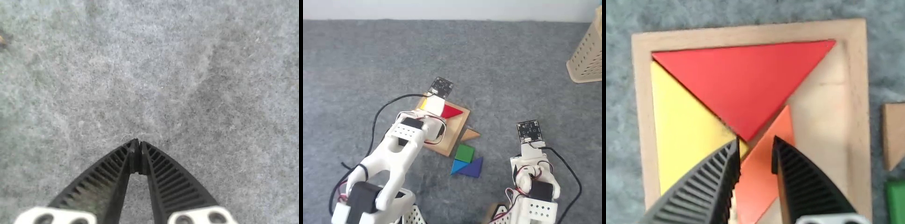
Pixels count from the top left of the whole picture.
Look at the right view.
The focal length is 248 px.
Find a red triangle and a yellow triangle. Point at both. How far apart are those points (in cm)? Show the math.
Red triangle: at (744, 84), depth: about 13.0 cm
Yellow triangle: at (684, 134), depth: about 13.3 cm
Offset across the image: about 4.2 cm
Depth offset = 13.3 - 13.0 = 0.3 cm
Distance = sqrt(offset across the image^2 + depth offset^2) = sqrt(4.2^2 + 0.3^2) = 4.2 cm
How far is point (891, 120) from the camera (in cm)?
12.9
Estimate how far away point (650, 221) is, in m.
0.078
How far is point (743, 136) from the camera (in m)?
0.131
